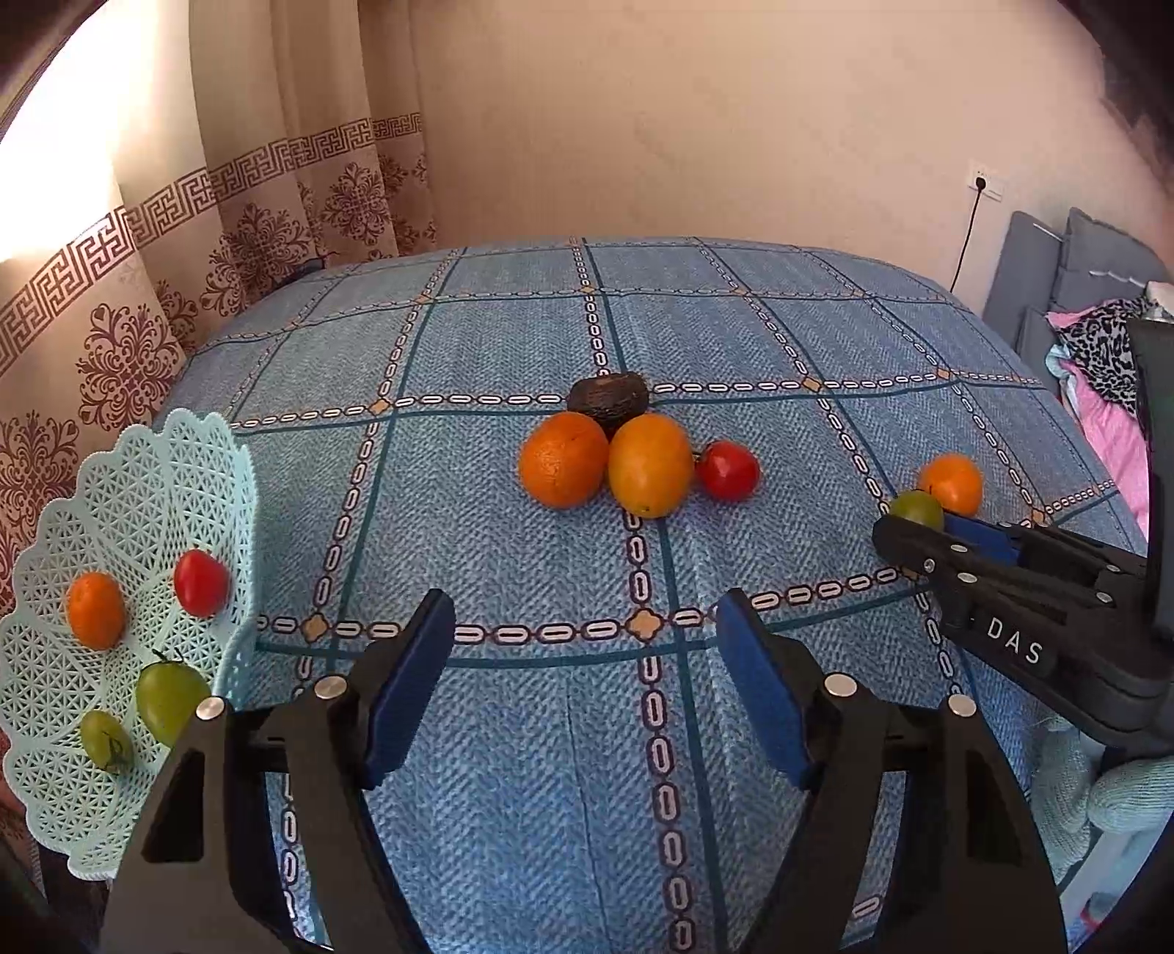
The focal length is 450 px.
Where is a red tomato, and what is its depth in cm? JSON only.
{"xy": [727, 468], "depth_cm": 17.8}
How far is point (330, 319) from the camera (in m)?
0.302
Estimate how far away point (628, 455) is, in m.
0.170
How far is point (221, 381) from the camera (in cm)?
25.9
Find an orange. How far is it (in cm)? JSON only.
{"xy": [564, 455], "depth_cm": 16.9}
